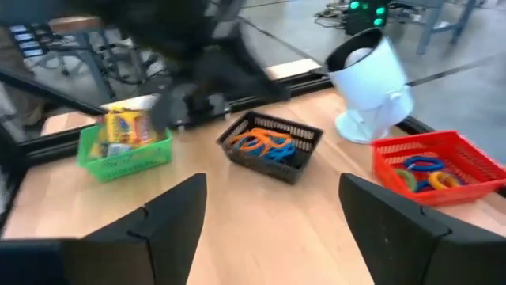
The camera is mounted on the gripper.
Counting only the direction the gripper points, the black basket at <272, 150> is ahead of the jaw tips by 29.9 cm.
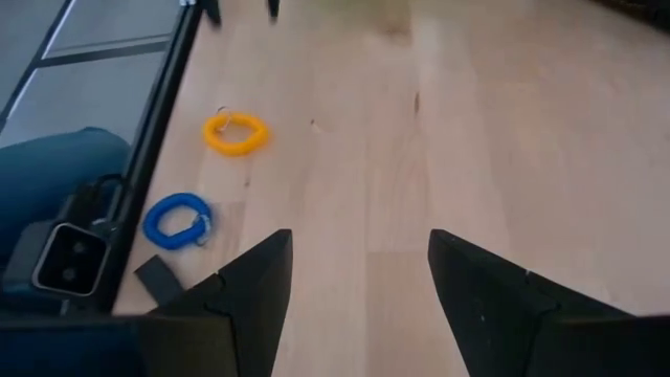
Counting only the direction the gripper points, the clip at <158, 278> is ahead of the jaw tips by 10.5 cm.
